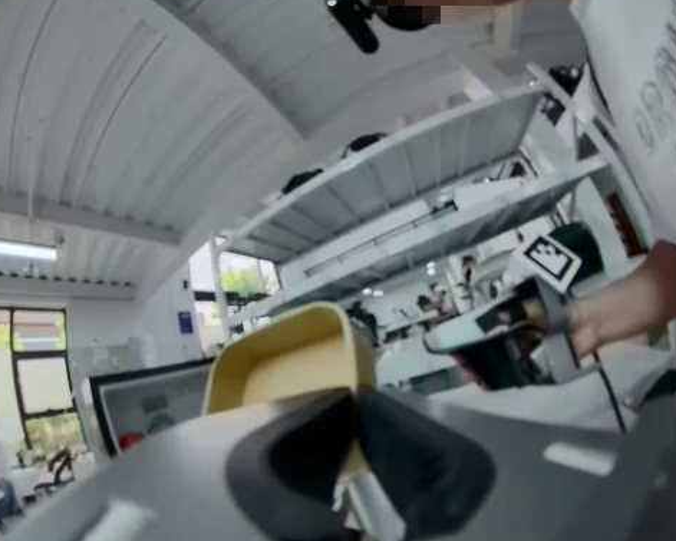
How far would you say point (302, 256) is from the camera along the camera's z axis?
162.2 centimetres

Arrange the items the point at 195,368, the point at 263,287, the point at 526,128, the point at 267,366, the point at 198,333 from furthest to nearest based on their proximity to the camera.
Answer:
the point at 263,287
the point at 198,333
the point at 526,128
the point at 195,368
the point at 267,366

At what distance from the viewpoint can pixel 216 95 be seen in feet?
3.697

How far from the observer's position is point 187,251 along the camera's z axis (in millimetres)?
2437

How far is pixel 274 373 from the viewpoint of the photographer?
0.176 m

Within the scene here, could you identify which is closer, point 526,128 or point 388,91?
point 526,128

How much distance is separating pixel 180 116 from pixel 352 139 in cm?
130.1

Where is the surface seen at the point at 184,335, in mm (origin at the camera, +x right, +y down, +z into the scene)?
(-2968, 1217, 3617)

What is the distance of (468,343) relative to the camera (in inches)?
7.46

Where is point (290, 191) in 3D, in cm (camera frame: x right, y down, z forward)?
(-28.7, -47.6, 125.9)

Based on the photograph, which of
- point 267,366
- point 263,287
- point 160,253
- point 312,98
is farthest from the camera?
point 263,287

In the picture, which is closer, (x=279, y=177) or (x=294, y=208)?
(x=294, y=208)

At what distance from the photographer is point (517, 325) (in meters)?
0.186

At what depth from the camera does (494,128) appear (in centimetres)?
80.6

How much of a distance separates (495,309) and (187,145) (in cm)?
207.3

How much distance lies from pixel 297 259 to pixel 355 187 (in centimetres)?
78.0

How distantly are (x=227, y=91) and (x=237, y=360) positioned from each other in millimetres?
1721

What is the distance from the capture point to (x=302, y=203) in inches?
40.54

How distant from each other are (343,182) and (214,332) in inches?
176.53

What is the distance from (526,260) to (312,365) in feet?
0.842

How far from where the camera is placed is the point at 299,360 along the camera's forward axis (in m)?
0.167

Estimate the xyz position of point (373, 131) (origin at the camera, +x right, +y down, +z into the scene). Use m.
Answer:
(0.282, -1.146, 1.596)

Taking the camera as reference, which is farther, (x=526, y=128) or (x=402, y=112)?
(x=402, y=112)
